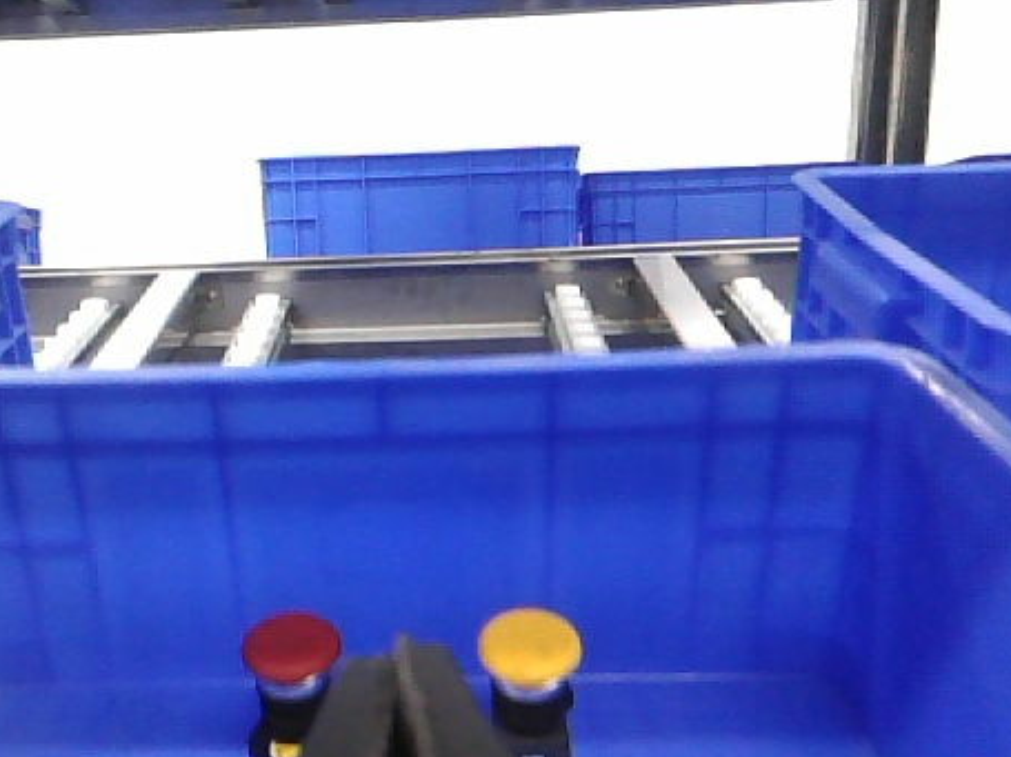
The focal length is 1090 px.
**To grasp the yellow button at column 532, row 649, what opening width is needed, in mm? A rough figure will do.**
36 mm

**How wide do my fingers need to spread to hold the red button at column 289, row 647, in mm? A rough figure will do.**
37 mm

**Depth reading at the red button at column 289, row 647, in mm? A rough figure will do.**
408 mm

